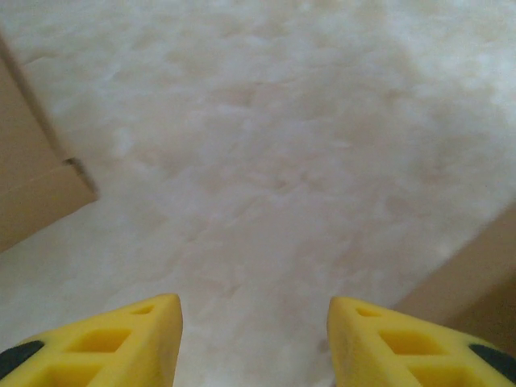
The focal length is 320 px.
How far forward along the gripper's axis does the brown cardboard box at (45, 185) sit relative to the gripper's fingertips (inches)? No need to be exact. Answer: 3 inches
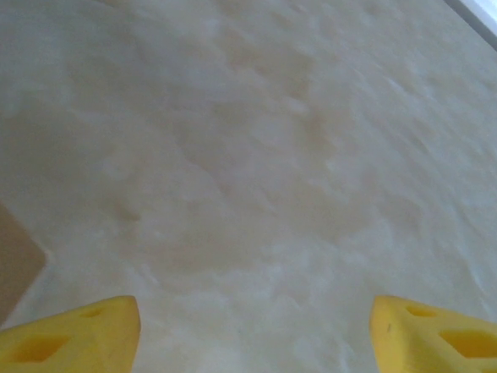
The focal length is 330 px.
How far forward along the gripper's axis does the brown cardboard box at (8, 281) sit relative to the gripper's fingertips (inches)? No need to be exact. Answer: 2 inches
